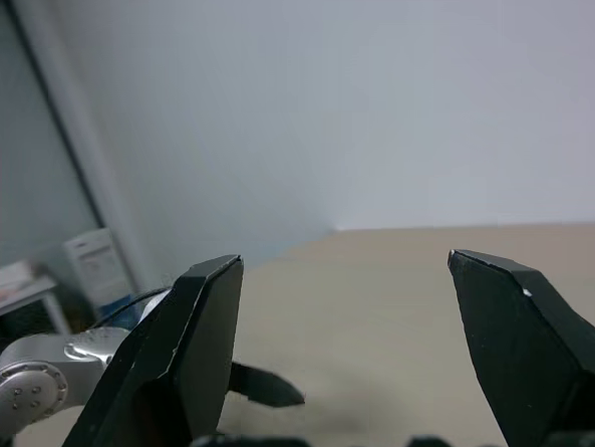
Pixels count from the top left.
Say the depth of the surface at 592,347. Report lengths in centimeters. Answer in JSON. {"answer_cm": 6.1}
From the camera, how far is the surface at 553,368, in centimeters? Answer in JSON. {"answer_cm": 6.3}
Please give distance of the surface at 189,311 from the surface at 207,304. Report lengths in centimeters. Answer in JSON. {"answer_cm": 0.4}
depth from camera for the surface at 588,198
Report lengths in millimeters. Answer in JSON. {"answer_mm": 563}
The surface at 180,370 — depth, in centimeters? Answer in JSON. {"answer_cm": 6.1}
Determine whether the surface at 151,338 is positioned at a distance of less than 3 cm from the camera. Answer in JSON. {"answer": false}
